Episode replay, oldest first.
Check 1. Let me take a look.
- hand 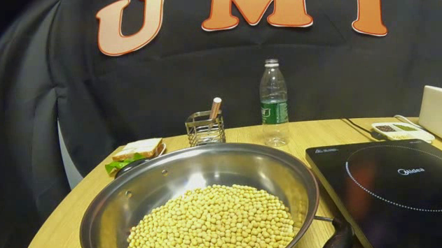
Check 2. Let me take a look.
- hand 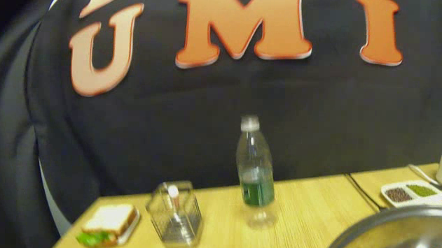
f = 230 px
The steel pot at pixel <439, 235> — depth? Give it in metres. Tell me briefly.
Approximately 0.137 m.
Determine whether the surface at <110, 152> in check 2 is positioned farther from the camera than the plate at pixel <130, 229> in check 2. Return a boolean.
true
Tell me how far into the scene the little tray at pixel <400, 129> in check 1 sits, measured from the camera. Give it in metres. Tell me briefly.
Somewhere near 0.485 m.
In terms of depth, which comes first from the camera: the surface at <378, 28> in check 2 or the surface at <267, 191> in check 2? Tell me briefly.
It looks like the surface at <267, 191> in check 2 is nearer.
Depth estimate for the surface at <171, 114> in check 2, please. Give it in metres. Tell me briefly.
It's about 0.679 m away.
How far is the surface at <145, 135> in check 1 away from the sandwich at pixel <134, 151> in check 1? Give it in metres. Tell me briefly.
~0.380 m
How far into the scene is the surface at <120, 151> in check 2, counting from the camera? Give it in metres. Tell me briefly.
Somewhere near 0.733 m.
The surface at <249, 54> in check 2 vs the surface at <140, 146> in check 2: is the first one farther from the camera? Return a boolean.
false
